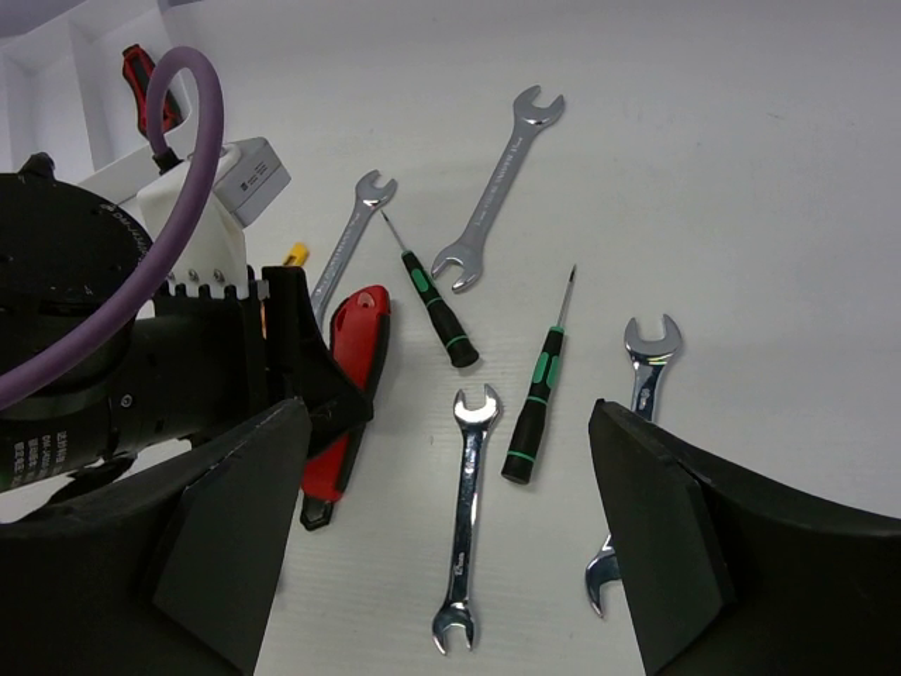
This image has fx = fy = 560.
### Would a sideways shift to the camera's left take the gripper away from or toward the red knife at (361, 320)?
toward

### If only the right half of the picture were blacked out, would the small silver wrench at (652, 355) be mostly blacked out too?
yes

### In a horizontally flipped copy of this photo, which side would the small silver wrench at (652, 355) be on compared with the red knife at (361, 320), left or right?
left

